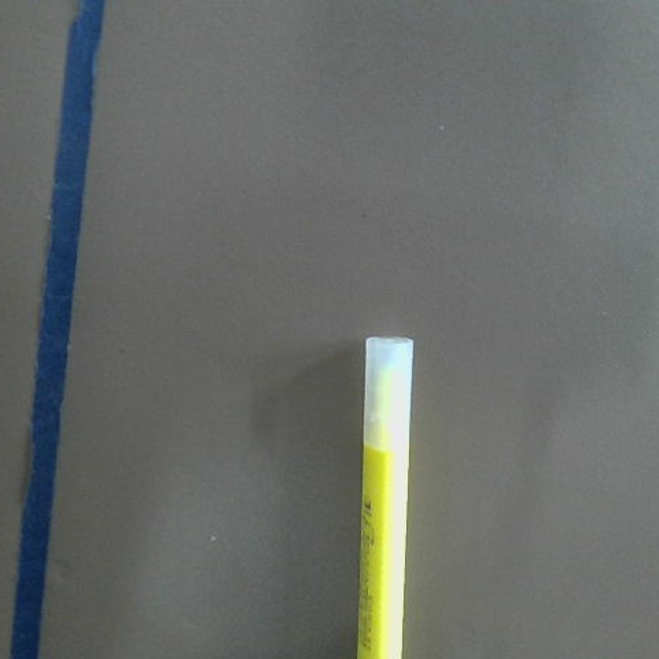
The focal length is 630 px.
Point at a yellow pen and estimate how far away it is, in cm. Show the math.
Location: (389, 353)
Endpoints: (363, 497), (405, 498)
Size in the image = sqrt((405 - 363)**2 + (498 - 497)**2) = 42 px
Actual size ~ 1.4 cm
Distance from the camera = focal length * actual size / size in the image = 630 * 1.4 / 42 = 21.0 cm
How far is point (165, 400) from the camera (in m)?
0.216
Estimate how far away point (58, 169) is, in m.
0.204
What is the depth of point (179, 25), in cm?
19.9
